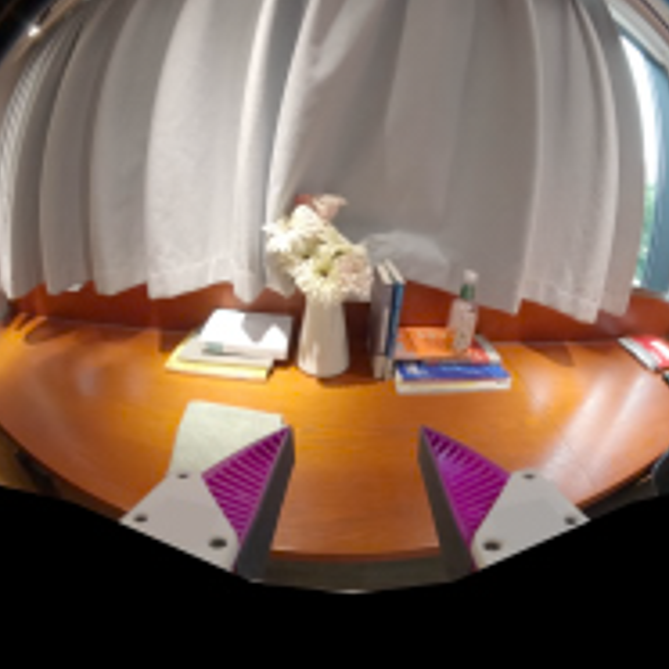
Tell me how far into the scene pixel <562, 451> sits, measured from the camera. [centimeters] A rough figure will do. 49 cm
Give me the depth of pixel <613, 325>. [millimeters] 868 mm
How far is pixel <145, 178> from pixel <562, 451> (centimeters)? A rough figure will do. 109 cm
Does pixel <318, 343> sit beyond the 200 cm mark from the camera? no
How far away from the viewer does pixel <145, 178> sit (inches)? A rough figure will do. 22 in
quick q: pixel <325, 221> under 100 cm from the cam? yes
